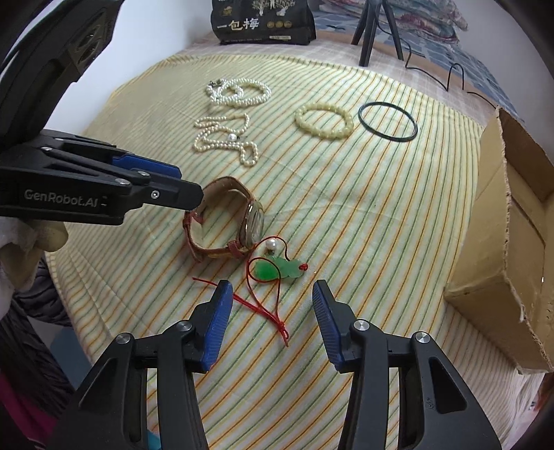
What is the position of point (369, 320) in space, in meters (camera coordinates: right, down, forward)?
(0.061, 0.057, 0.117)

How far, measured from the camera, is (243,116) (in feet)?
0.680

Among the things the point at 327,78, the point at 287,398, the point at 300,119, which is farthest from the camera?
the point at 327,78

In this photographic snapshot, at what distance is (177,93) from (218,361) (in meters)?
0.353

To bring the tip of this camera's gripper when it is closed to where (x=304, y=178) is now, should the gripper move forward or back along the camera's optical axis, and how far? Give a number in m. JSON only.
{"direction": "forward", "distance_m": 0.034}

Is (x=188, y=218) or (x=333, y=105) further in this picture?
(x=333, y=105)

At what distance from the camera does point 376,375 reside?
0.153 feet

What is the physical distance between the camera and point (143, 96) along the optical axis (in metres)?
0.287

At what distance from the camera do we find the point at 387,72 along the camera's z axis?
0.238m

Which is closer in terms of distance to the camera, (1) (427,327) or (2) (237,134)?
(1) (427,327)

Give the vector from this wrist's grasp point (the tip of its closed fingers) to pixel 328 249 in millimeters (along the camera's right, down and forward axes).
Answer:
(36, -24, 10)

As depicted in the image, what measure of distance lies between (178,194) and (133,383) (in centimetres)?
10.2

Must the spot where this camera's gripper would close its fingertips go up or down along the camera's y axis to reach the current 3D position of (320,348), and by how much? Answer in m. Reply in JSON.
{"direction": "down", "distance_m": 0.036}

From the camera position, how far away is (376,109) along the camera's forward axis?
0.193m

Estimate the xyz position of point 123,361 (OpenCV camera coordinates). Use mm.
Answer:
(-50, 44, 48)

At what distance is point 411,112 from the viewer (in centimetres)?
18.8

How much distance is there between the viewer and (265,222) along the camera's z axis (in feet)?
0.504

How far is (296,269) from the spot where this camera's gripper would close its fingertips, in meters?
0.019

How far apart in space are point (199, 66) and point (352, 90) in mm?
287

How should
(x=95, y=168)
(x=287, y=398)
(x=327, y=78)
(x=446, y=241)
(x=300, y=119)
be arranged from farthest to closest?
1. (x=327, y=78)
2. (x=300, y=119)
3. (x=446, y=241)
4. (x=287, y=398)
5. (x=95, y=168)

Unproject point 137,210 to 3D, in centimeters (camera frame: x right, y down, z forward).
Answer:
(-13.2, -1.9, 17.7)

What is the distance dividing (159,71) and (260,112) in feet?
1.187

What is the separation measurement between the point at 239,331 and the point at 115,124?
1.268ft

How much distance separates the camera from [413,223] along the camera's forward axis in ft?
0.449

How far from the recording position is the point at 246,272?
14.0 centimetres

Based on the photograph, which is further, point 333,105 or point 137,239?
point 333,105

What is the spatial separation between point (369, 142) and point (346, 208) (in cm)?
7.9
